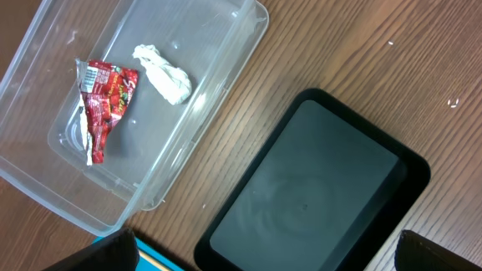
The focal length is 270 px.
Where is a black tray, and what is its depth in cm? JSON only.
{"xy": [313, 183], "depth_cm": 36.4}
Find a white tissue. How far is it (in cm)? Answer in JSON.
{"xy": [164, 72], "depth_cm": 33.1}
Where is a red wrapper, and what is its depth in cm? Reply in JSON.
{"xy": [105, 100], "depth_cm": 34.9}
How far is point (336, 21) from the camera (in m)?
0.351
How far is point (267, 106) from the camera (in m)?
0.365
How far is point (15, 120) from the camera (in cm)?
31.6
